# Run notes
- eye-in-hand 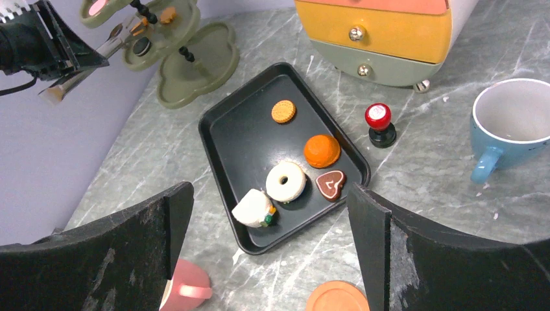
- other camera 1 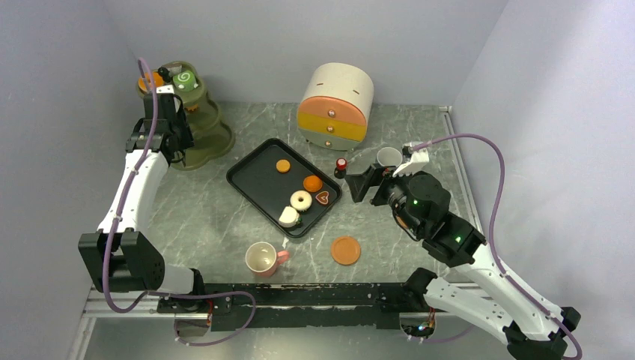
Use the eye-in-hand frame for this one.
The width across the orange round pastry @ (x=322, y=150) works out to 0.061 meters.
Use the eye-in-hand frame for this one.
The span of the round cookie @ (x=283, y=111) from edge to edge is 0.049 meters.
